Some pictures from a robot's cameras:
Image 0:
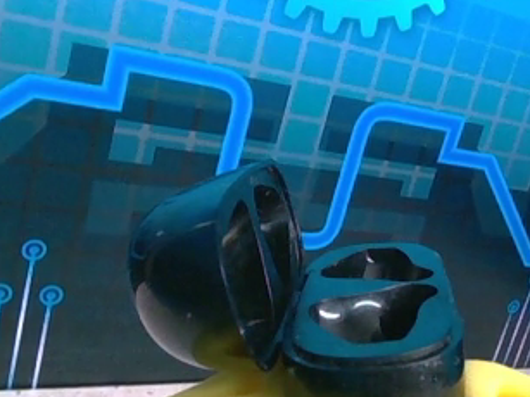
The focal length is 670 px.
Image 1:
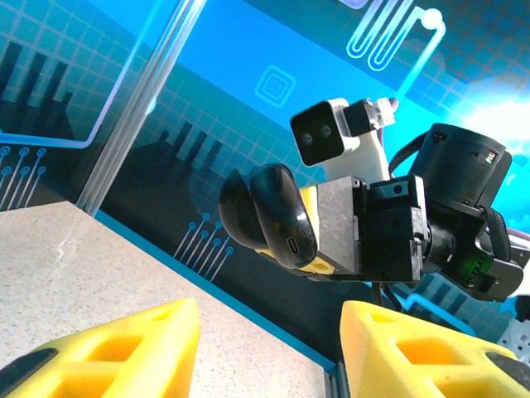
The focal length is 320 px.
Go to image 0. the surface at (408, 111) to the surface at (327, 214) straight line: 12.4 centimetres
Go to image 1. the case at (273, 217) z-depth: 13.1 centimetres
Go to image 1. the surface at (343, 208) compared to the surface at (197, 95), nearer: The surface at (343, 208)
